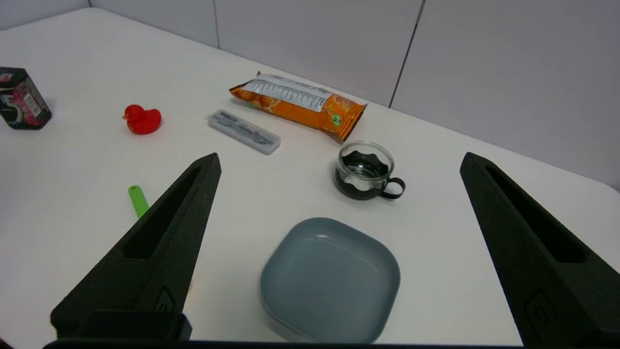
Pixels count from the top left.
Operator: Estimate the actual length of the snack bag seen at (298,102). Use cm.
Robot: roughly 20.5 centimetres
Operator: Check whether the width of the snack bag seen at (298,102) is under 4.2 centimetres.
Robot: no
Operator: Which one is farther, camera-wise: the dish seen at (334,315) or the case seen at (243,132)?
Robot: the case
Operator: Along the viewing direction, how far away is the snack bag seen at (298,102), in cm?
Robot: roughly 51.1 centimetres
